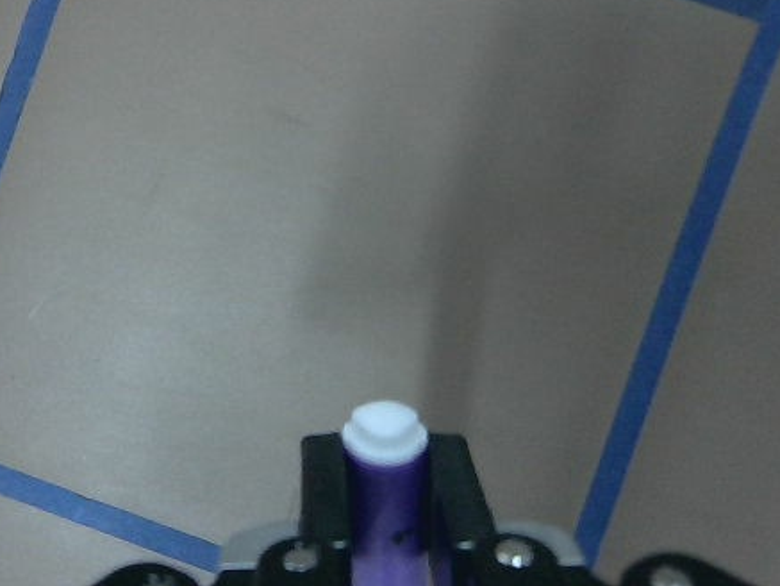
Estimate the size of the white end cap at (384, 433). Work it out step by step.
True size ≈ 1.6 cm
Edges: (341, 433), (427, 433)
Apparent size = 427 − 341 = 86 px
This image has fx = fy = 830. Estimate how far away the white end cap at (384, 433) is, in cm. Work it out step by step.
Distance from the camera = focal length × true size ÷ apparent size = 830 × 1.6 ÷ 86 = 15.4 cm
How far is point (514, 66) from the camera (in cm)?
28.4
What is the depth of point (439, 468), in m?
0.143
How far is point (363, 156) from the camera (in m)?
0.287
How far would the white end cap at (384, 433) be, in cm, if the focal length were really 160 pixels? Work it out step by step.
Distance from the camera = focal length × true size ÷ apparent size = 160 × 1.6 ÷ 86 = 3.0 cm
